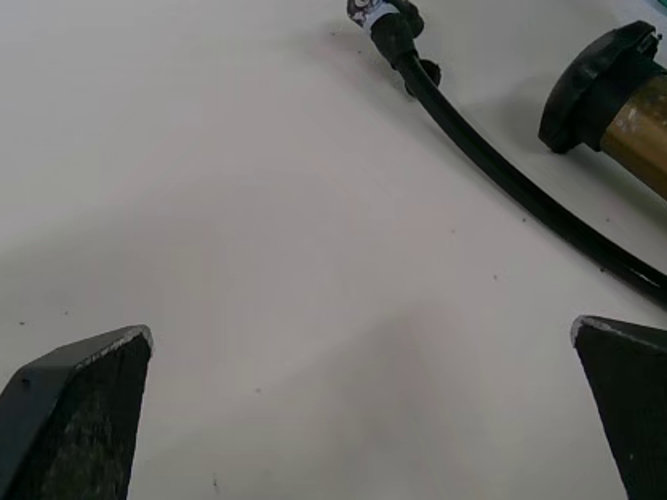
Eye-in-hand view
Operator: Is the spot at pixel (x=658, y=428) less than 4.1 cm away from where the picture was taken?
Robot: No.
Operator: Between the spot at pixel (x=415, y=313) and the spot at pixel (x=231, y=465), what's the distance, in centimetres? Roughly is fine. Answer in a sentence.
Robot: The estimated distance from the spot at pixel (x=231, y=465) to the spot at pixel (x=415, y=313) is 6 cm.
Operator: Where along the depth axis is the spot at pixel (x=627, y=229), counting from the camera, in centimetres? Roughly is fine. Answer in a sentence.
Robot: Looking through the camera, the spot at pixel (x=627, y=229) is about 19 cm away.
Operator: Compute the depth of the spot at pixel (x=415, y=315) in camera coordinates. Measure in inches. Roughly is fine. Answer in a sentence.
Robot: In this image, the depth of the spot at pixel (x=415, y=315) is roughly 6 in.
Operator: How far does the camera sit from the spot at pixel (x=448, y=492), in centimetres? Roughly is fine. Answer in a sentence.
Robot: Seen from the camera, the spot at pixel (x=448, y=492) lies at a depth of 13 cm.
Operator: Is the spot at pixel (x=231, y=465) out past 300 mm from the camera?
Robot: No.
